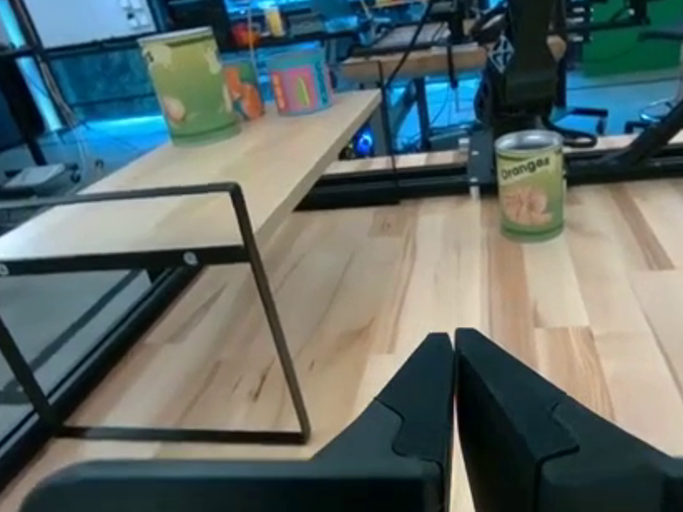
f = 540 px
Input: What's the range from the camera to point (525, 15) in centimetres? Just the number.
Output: 54.1
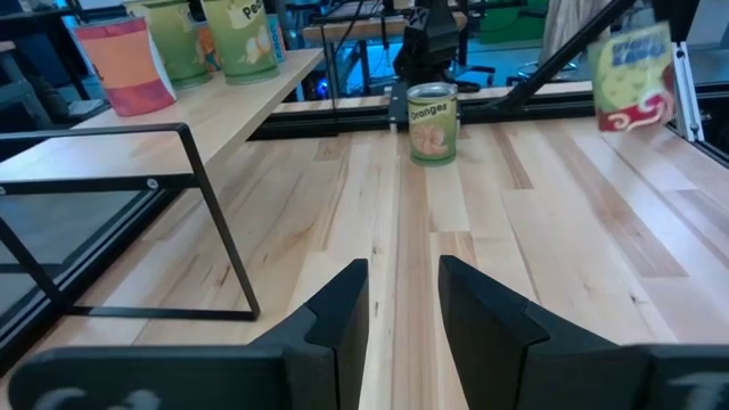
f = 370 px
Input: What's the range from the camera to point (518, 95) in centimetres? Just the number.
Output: 61.4
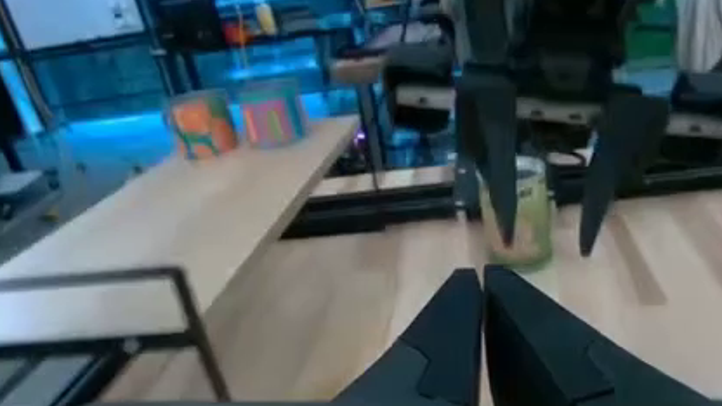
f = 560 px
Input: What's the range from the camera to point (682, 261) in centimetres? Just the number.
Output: 50.0
